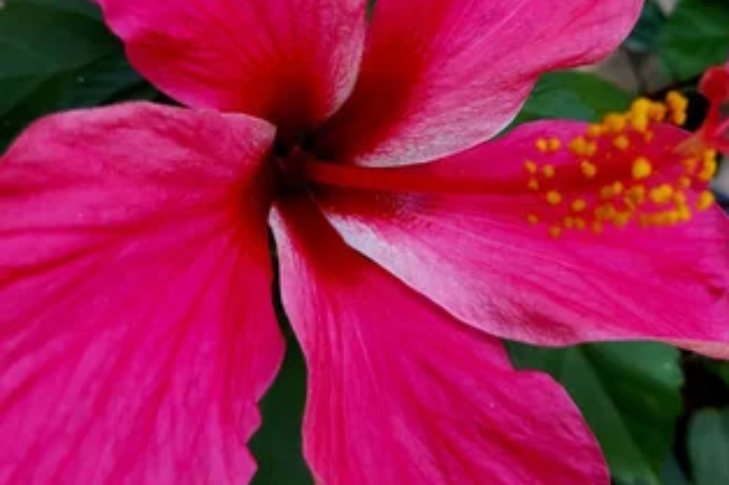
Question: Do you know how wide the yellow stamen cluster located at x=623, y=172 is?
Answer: 0.016 meters

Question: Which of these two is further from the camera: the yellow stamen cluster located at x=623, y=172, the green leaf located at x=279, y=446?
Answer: the green leaf

